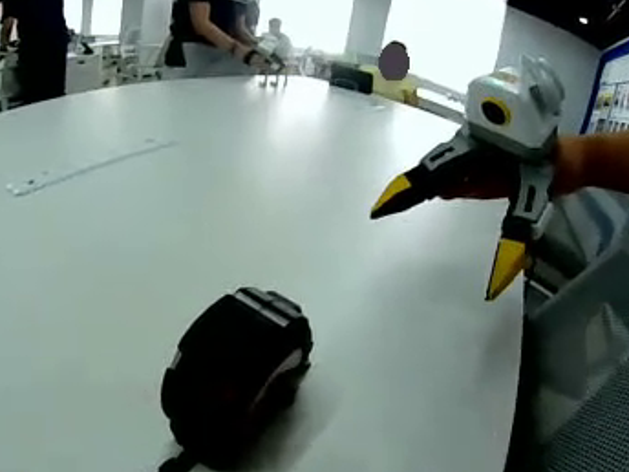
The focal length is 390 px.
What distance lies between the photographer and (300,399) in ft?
0.78

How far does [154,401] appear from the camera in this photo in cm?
20.9

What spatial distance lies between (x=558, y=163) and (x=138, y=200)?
17.81 inches

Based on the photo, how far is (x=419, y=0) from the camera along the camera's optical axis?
459.1cm

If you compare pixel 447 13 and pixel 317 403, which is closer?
pixel 317 403

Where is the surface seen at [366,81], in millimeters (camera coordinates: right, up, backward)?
(308, 867, -2033)

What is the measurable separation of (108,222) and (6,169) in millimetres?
281

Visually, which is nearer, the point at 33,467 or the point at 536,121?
the point at 33,467

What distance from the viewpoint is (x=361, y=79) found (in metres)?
2.03

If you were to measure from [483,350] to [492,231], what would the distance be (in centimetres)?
33.4

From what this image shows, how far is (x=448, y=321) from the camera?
1.171 feet

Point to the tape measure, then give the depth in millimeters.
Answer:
(238,372), 157 millimeters

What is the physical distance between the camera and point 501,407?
0.886 feet

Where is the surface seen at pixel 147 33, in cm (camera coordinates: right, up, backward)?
(-240.7, 327.0, -503.2)

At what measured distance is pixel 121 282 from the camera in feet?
0.98

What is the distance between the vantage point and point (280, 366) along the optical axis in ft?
0.56

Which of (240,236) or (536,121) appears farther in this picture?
(240,236)

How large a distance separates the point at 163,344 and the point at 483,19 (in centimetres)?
572.8
